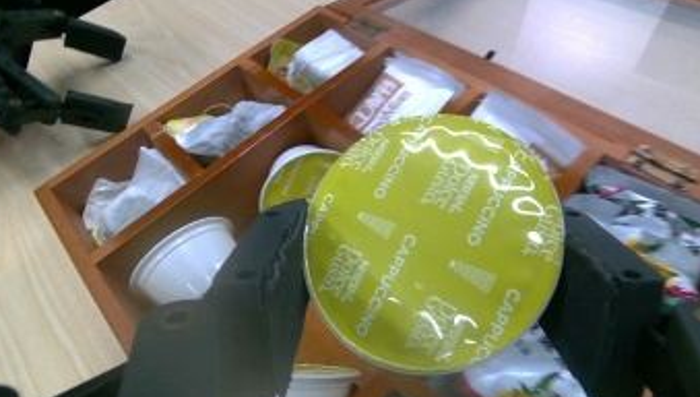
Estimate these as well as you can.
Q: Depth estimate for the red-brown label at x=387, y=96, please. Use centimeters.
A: 24.3 centimeters
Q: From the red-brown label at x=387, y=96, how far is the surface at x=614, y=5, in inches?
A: 7.8 inches
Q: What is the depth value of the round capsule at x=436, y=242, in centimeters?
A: 8.0 centimeters
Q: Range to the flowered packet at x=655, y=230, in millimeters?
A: 163 millimeters
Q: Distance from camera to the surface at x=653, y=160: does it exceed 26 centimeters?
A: no
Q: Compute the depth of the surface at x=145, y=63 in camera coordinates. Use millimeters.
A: 388 millimeters
